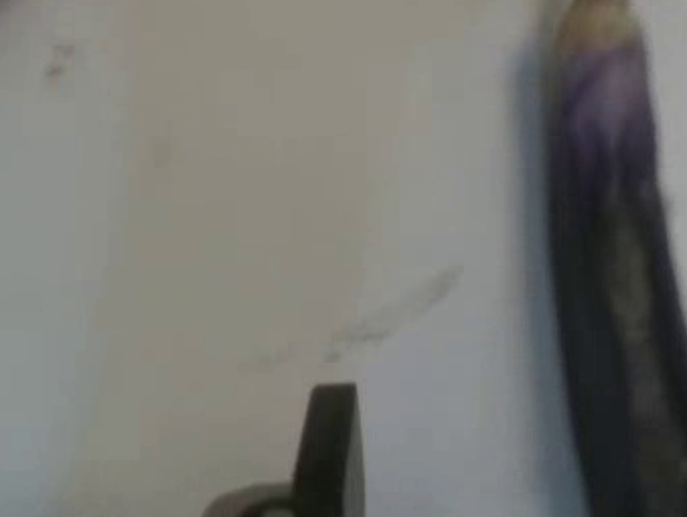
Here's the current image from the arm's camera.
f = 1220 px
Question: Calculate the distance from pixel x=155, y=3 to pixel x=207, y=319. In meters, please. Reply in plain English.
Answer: Around 0.102 metres, point to point.

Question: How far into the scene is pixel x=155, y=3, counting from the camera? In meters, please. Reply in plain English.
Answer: 0.389 metres or so.

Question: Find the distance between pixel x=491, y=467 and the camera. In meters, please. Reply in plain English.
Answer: Approximately 0.380 metres.

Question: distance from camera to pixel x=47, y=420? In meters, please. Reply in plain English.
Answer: Maybe 0.375 metres.

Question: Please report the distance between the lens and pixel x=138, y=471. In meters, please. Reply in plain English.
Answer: The depth is 0.375 metres.

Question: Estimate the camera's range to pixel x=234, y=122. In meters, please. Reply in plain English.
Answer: 0.386 metres from the camera.

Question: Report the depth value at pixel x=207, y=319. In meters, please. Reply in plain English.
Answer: The depth is 0.380 metres.

